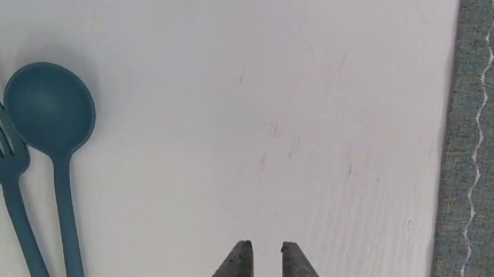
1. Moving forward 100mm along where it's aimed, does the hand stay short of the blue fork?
No
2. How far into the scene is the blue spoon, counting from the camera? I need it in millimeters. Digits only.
213
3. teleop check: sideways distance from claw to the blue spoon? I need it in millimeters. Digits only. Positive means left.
+105
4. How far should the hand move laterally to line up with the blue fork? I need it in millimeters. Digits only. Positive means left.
+133
